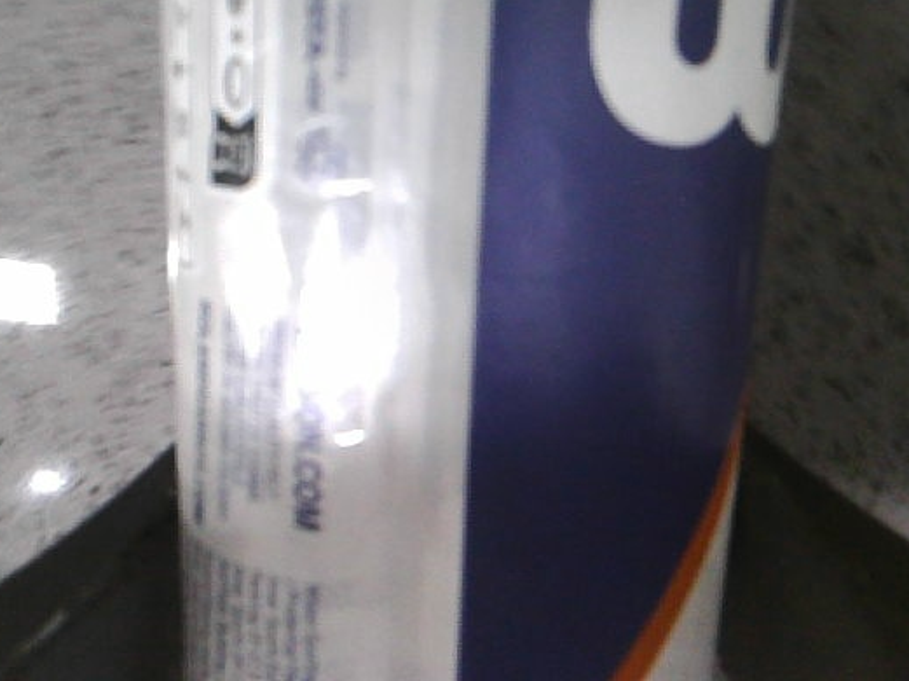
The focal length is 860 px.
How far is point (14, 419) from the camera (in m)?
0.215
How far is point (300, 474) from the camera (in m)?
0.080
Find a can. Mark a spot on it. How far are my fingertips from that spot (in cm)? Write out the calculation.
Where the fingertips would meet: pixel (464, 477), depth ≈ 11.7 cm
Can: pixel (466, 282), depth ≈ 7.6 cm
Forward = object depth − fingertip depth = 7.6 − 11.7 = -4.1 cm
Right of the fingertips ≈ -0.1 cm
Down from the fingertips ≈ -2.8 cm
Total distance = √(forward² + right² + down²) = √((-4.1)² + (-0.1)² + (-2.8)²) = 5.0 cm
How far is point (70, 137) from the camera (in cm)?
19.7
